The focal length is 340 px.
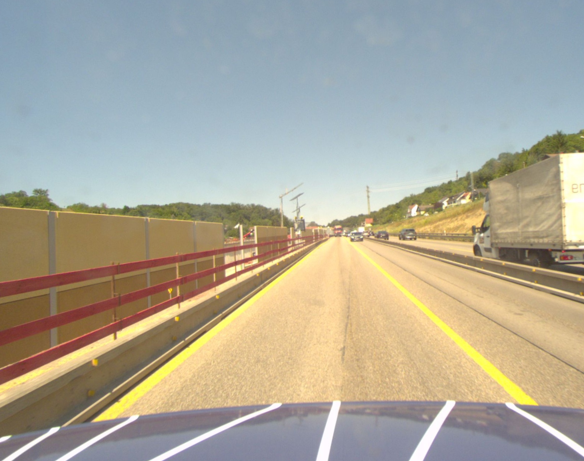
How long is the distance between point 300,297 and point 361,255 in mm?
13251

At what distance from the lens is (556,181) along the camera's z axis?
7.97 meters

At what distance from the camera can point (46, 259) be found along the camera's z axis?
11.1 metres

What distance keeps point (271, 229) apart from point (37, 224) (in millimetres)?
32090

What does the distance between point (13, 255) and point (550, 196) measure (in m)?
14.5

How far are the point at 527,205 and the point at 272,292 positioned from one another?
8.09 metres

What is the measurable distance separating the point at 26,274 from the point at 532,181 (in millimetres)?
14613

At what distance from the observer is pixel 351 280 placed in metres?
11.0

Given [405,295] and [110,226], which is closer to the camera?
[405,295]

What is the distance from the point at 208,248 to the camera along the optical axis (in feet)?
75.0

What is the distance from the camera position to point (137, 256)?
50.4ft

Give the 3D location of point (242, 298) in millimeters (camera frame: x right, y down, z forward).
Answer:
(-1047, 1567, 7979)

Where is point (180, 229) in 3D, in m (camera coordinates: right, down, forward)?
(-5.81, -0.06, 19.31)

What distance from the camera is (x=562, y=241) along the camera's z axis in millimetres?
7770

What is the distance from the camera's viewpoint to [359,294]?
854 cm

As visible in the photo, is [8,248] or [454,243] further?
[454,243]

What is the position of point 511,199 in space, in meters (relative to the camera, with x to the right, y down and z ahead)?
(7.27, -1.03, 10.18)

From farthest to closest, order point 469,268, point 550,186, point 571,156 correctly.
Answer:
point 469,268
point 550,186
point 571,156

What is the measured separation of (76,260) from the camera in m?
12.2

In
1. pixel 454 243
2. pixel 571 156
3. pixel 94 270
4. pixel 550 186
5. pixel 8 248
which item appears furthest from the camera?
pixel 454 243

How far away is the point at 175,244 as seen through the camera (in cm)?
1863

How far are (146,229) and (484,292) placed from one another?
1408 cm

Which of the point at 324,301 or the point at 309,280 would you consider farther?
the point at 309,280
